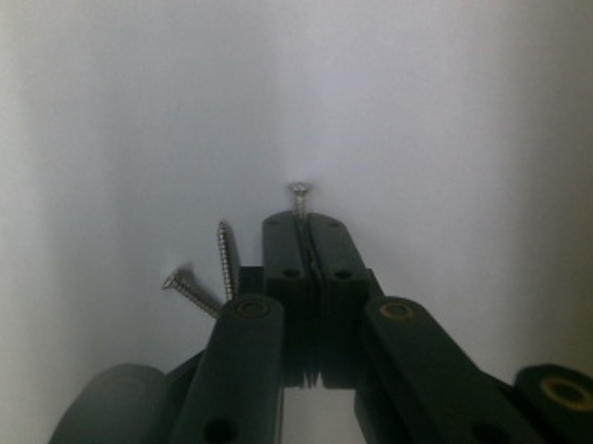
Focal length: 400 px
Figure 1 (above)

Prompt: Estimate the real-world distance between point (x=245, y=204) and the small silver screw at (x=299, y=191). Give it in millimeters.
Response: 15 mm.

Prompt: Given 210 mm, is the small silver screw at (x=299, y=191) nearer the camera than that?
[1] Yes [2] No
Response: 1

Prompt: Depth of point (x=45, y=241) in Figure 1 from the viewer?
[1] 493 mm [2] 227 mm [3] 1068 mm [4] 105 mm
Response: 4

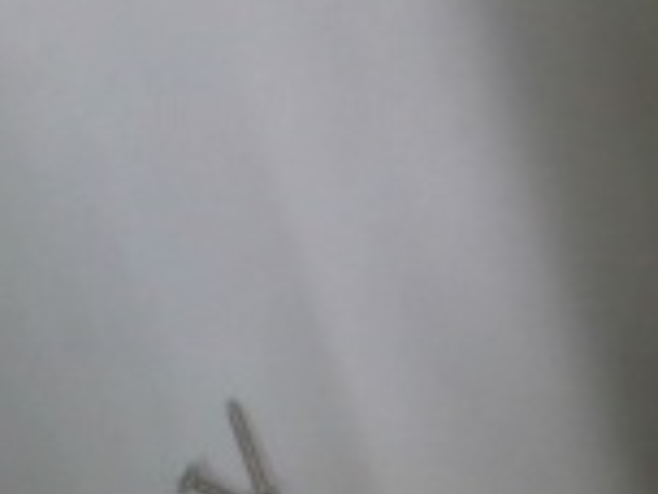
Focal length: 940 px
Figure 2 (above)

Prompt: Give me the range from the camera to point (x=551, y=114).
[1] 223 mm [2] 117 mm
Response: 1

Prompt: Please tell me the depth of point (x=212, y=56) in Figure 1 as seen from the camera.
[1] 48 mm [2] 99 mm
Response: 2

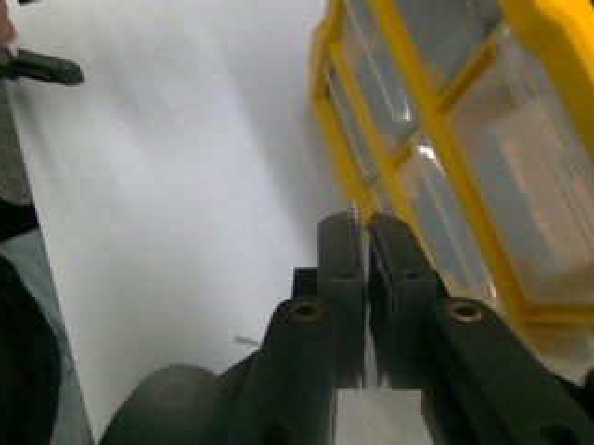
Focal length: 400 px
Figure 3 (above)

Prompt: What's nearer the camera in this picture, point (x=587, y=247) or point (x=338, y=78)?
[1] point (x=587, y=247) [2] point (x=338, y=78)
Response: 1

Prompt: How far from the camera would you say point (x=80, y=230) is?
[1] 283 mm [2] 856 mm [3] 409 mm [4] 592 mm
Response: 3

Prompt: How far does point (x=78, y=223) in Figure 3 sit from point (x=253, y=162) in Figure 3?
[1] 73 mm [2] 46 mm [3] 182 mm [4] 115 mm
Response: 3

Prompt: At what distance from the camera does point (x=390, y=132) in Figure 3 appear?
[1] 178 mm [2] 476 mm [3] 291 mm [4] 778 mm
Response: 3

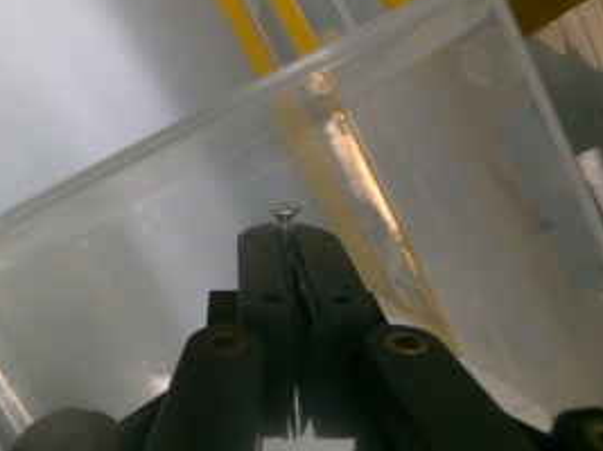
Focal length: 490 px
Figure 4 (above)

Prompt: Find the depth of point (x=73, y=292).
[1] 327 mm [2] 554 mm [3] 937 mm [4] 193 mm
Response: 1

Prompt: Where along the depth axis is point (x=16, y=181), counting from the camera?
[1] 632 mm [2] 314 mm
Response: 2

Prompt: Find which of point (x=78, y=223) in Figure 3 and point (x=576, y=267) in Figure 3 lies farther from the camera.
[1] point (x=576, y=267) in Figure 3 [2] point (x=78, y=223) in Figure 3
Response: 2

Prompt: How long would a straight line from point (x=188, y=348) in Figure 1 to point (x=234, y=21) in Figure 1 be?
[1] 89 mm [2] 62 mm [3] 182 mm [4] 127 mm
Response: 1

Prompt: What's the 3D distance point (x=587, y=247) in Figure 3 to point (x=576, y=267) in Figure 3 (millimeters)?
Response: 14 mm.

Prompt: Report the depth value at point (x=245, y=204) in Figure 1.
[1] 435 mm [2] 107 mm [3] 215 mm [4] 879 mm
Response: 2

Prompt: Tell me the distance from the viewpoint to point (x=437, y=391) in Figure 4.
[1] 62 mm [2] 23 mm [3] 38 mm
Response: 1

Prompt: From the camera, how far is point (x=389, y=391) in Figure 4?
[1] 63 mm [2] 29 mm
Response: 1

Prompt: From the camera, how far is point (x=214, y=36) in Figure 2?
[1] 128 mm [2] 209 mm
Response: 2

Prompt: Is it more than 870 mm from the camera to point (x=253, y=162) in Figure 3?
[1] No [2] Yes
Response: 1

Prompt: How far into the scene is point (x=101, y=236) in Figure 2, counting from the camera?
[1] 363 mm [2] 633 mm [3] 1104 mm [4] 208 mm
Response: 4

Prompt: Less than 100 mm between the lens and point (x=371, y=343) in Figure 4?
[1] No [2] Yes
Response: 2

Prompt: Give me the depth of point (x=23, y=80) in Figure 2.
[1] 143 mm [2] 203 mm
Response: 2

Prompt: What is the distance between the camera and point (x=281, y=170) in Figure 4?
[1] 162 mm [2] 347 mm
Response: 2

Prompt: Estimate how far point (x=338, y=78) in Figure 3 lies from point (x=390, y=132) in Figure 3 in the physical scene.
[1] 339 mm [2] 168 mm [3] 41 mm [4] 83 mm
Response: 4

